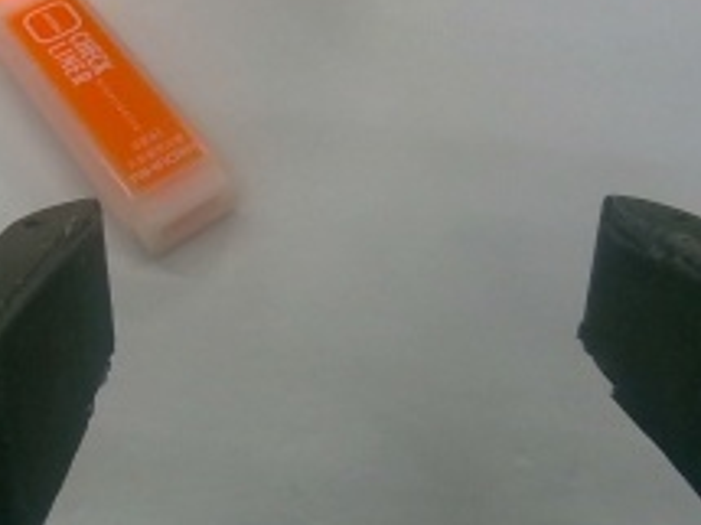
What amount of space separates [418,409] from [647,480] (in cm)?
4.2

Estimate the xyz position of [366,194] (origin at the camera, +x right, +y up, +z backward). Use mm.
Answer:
(4, 16, -164)

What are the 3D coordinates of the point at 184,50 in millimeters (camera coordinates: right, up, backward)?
(-45, 57, -186)

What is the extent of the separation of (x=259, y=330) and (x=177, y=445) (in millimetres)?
28

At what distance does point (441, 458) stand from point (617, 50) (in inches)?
4.80

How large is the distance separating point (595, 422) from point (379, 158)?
0.245ft

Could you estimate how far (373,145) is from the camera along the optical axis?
0.172m

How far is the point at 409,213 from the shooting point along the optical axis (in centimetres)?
16.2

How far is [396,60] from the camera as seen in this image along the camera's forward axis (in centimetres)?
18.7

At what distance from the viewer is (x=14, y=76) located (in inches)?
6.50

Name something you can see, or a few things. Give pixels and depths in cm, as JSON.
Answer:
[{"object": "orange highlighter", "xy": [83, 76], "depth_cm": 15.7}]

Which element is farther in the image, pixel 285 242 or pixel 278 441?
pixel 285 242

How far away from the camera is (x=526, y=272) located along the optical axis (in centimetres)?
15.5

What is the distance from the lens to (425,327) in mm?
147

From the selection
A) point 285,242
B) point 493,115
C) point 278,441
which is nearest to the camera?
point 278,441

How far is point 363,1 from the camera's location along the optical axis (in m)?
0.199

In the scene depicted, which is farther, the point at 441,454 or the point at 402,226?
the point at 402,226

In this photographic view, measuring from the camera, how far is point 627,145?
175mm
